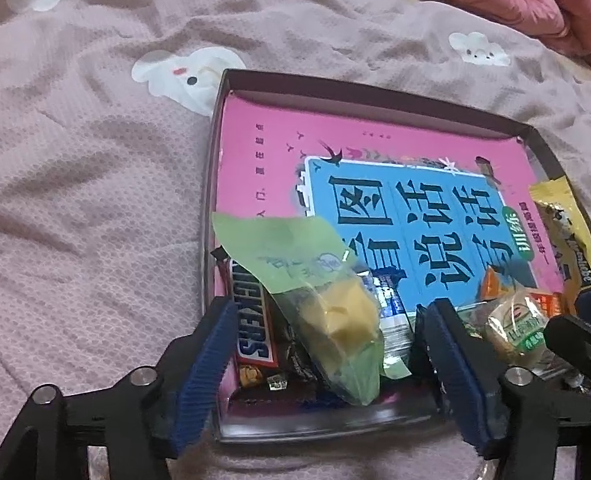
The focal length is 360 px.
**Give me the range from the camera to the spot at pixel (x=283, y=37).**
Roughly 29.8 cm

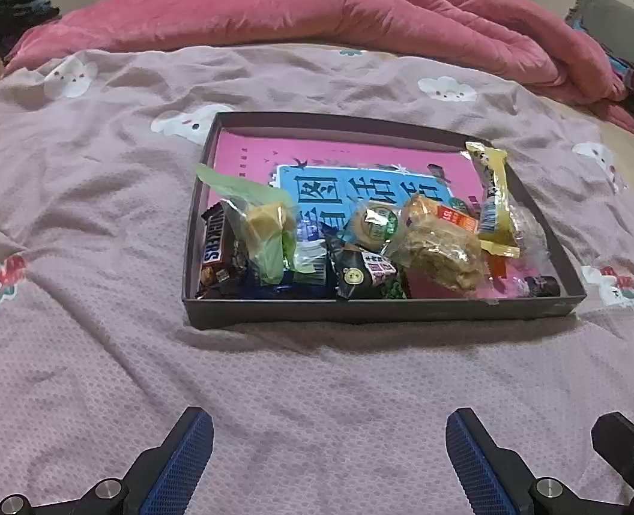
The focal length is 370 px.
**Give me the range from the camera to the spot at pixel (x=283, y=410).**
Roughly 18.7 cm

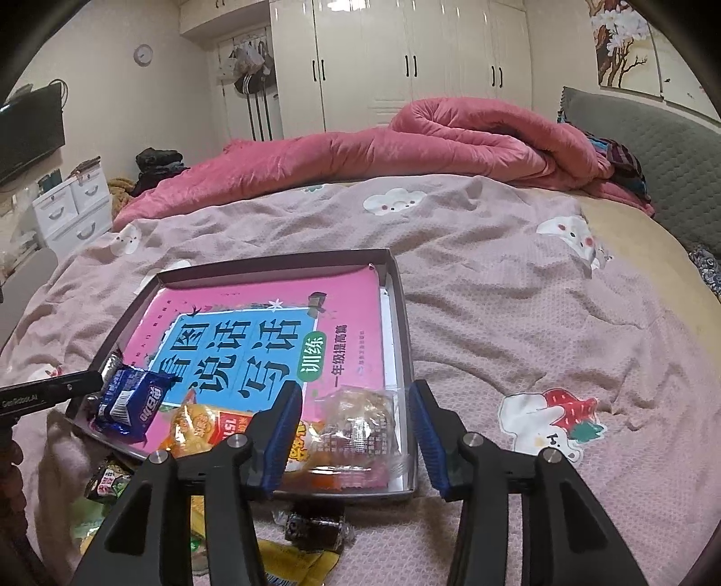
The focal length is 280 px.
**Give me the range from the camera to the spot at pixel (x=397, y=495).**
Roughly 10.9 cm

